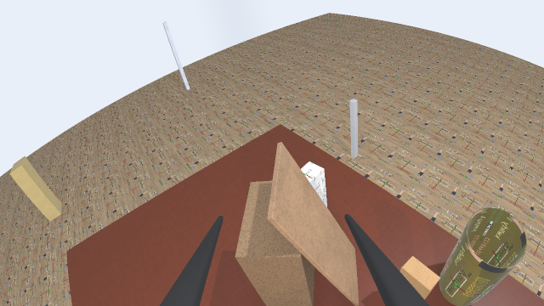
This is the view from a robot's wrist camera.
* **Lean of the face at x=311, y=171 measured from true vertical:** 89 degrees
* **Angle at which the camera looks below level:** 38 degrees
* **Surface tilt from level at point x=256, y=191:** 0 degrees
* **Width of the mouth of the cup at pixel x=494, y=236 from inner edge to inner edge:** 8.8 centimetres
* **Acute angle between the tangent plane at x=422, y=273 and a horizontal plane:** 0 degrees
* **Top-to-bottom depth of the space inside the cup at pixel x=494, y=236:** 13.0 centimetres
